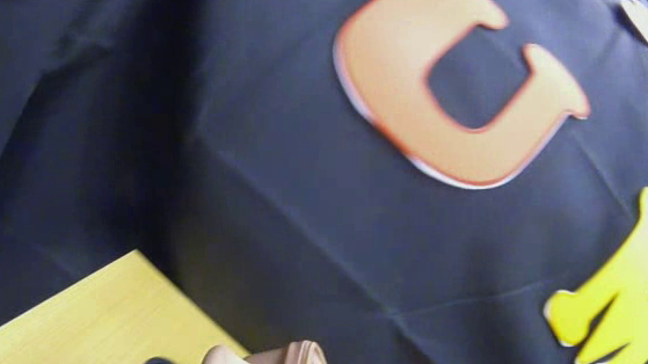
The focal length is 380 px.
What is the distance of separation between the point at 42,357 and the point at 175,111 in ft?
0.963

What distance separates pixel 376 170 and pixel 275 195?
106mm

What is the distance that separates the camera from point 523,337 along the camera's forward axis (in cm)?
38.7

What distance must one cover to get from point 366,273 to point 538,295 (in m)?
0.233

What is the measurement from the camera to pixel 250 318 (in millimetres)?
398

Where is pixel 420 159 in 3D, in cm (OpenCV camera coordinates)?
(10.1, -2.9, 37.5)

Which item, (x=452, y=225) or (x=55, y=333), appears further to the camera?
(x=452, y=225)

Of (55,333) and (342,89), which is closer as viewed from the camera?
(55,333)

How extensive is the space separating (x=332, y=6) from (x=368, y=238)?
278 mm

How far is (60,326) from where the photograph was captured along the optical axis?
0.217 metres

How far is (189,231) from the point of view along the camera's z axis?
38.2 centimetres

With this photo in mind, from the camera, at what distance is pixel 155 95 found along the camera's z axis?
350mm

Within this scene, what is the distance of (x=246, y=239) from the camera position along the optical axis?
1.247 ft

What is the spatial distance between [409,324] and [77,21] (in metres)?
0.534

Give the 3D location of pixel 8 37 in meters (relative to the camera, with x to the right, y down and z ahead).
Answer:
(-0.286, -0.192, 0.241)

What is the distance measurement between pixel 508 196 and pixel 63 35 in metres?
0.514

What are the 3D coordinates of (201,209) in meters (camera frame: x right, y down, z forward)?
(-0.131, 0.031, 0.376)

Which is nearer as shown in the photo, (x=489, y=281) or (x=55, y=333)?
(x=55, y=333)

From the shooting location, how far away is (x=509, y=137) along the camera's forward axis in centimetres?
37.5

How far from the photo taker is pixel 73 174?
1.184 ft

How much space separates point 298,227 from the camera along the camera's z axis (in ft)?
1.234
